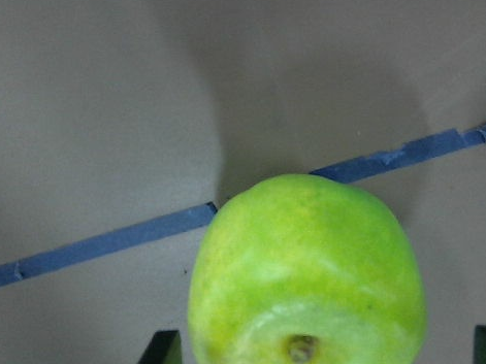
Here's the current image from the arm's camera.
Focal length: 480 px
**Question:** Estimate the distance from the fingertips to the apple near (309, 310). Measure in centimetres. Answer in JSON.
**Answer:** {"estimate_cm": 3.3}

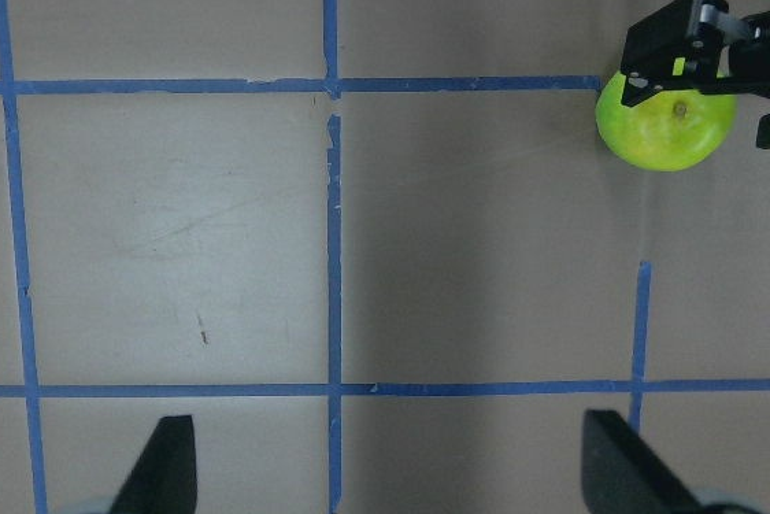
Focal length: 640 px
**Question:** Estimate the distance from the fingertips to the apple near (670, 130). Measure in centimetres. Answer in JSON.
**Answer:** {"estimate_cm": 33.2}

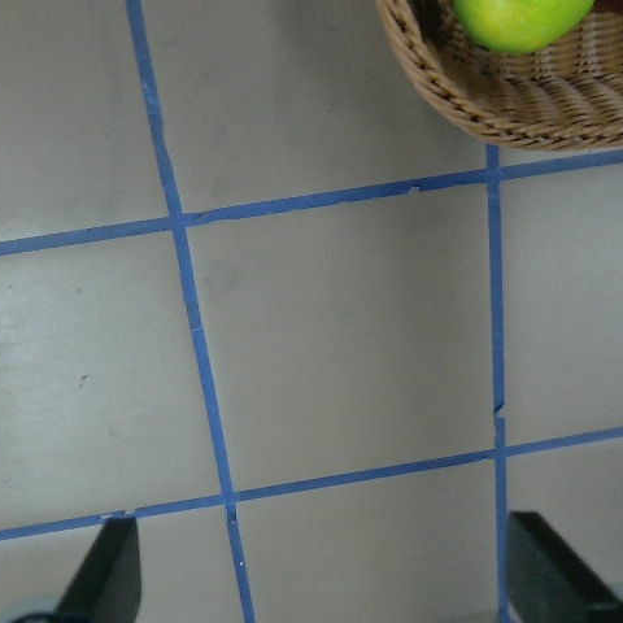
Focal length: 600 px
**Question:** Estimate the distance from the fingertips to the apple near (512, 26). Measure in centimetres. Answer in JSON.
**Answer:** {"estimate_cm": 31.6}

